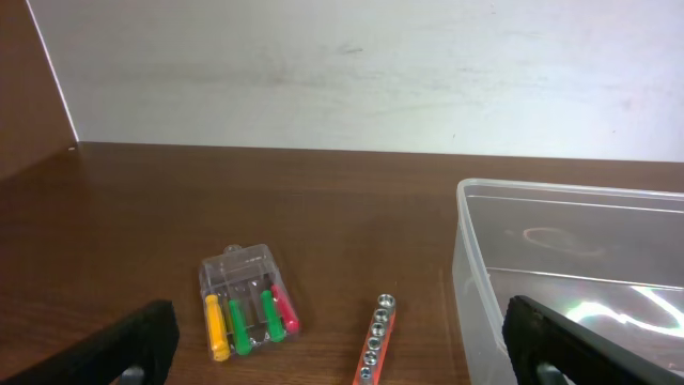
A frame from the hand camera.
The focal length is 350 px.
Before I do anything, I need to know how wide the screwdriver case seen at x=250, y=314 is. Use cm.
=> 7.3 centimetres
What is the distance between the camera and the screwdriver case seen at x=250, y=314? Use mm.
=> 302 millimetres
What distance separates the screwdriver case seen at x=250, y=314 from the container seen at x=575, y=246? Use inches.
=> 12.2 inches
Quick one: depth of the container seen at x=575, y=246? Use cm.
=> 33.0 centimetres
